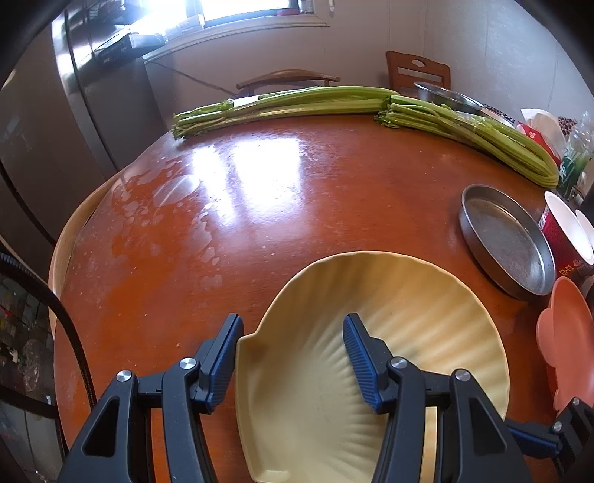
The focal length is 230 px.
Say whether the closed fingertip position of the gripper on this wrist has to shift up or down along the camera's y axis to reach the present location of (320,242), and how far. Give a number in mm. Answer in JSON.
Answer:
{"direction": "up", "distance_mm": 48}

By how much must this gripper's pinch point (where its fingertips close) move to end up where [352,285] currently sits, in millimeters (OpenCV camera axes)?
(34, -19, 0)

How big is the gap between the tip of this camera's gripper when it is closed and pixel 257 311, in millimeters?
26

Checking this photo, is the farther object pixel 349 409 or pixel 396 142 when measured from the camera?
pixel 396 142

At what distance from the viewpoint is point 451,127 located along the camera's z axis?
263 millimetres

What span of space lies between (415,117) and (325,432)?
0.422 m

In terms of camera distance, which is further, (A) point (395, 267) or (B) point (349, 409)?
(A) point (395, 267)

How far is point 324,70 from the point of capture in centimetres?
87.2

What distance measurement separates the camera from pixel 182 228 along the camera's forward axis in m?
0.191

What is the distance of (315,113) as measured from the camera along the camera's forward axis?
1.065ft

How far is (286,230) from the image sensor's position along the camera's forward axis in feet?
0.593

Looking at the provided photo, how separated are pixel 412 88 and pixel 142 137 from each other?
1.257m

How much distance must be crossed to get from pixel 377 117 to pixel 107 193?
45.6cm

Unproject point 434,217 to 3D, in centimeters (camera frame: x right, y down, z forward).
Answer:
(13.0, -3.9, 18.1)

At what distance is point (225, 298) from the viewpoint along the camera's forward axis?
0.148 meters

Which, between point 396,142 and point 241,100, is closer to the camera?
point 396,142

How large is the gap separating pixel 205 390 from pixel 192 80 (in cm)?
125.4

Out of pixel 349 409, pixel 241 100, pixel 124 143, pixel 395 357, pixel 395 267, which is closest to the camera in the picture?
pixel 395 357

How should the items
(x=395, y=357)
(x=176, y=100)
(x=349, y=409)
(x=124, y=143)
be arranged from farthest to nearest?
(x=176, y=100) > (x=124, y=143) > (x=349, y=409) > (x=395, y=357)

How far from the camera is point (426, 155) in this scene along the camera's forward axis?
249 millimetres

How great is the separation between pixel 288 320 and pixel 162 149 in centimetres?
37.6

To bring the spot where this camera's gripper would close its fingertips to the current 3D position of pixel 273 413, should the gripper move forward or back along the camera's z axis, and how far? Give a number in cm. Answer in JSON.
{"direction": "back", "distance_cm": 3.3}

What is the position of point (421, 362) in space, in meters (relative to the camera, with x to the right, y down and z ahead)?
(0.074, 0.060, 0.108)

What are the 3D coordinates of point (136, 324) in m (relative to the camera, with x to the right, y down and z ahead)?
(-0.120, 0.049, 0.137)

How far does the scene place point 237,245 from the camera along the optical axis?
0.573ft

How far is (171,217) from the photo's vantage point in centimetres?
20.3

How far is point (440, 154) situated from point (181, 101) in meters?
1.173
